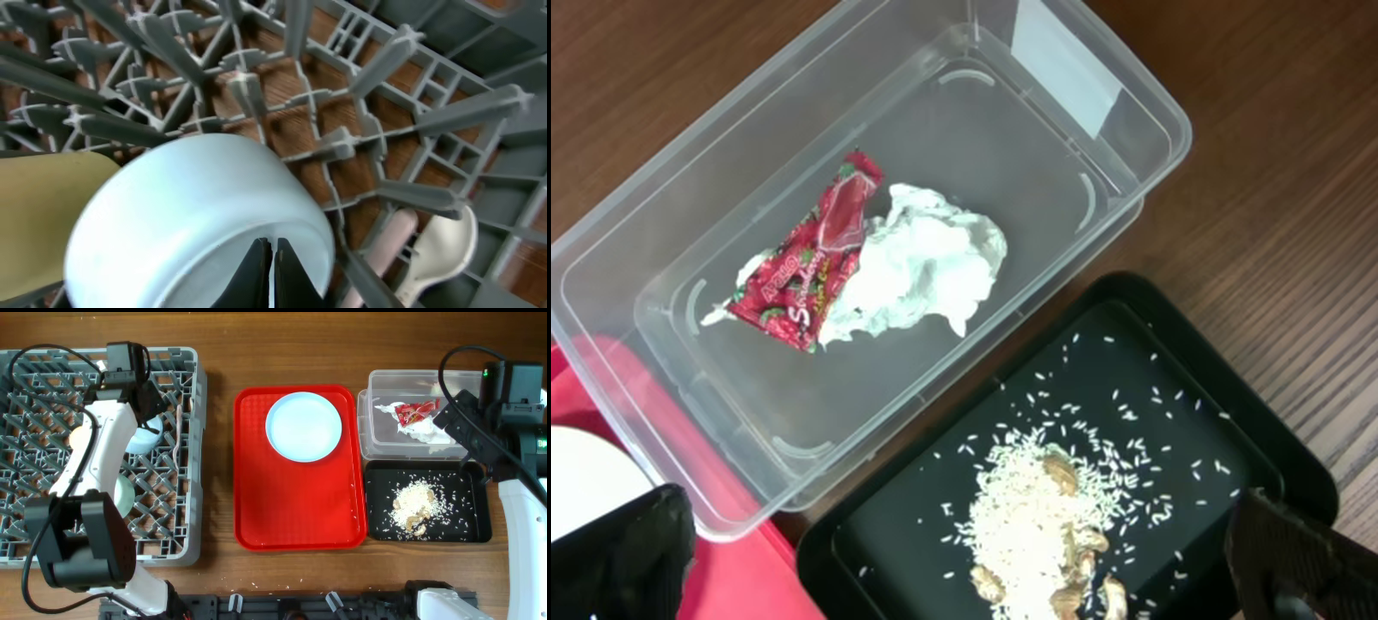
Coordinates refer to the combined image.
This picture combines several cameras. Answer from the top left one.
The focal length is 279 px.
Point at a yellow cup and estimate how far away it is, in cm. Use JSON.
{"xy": [38, 205], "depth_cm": 11.9}
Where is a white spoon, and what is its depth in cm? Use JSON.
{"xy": [437, 248], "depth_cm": 14.9}
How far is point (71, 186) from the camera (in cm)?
13.5
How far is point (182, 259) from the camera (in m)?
0.09
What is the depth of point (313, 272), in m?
0.13
